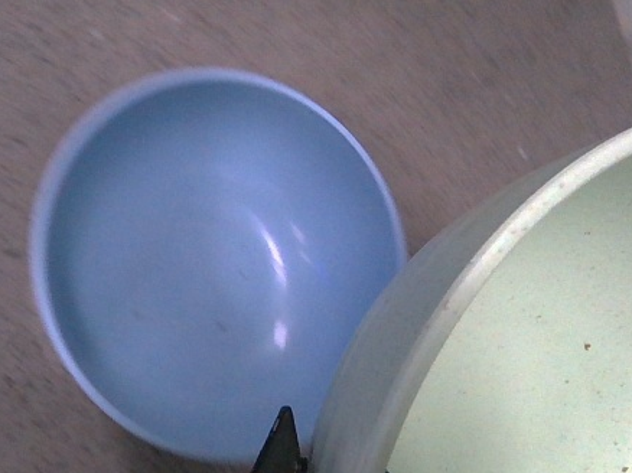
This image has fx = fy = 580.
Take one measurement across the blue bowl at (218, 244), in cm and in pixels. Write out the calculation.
Physical size ≈ 13.3 cm
Opposite edges: (115, 420), (292, 89)
Size in the image = √((292 − 115)² + (420 − 89)²) = 375 px
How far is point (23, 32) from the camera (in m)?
0.233
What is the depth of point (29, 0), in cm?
23.6
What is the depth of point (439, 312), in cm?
6.9
